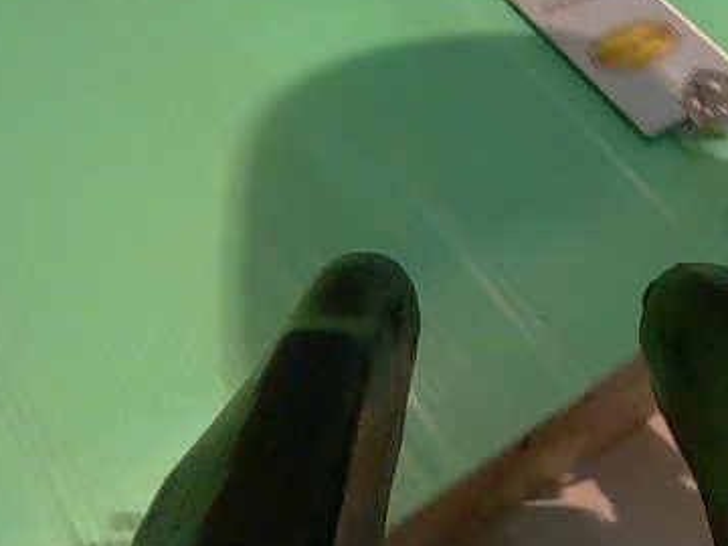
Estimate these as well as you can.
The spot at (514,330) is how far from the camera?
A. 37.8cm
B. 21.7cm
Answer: B
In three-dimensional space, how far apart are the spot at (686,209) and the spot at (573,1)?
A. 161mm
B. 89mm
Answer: B
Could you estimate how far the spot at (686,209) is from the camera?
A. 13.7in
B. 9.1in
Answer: B
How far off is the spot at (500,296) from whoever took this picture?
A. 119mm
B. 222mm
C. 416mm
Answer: B
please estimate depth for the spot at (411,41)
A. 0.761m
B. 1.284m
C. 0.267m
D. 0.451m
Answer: C
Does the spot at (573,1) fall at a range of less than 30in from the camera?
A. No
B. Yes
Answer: B
